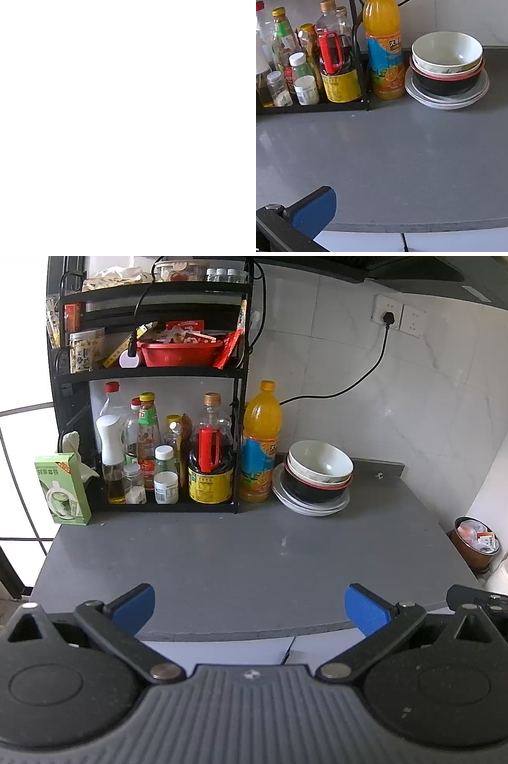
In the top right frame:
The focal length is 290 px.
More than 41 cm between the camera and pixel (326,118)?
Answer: yes
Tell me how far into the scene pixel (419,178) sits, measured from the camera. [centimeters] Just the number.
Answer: 53.3
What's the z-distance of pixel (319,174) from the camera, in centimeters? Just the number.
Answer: 57.7
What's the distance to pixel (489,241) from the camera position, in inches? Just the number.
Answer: 19.1
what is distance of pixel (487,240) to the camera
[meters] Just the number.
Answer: 0.481
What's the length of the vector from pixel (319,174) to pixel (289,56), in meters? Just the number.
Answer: 0.332
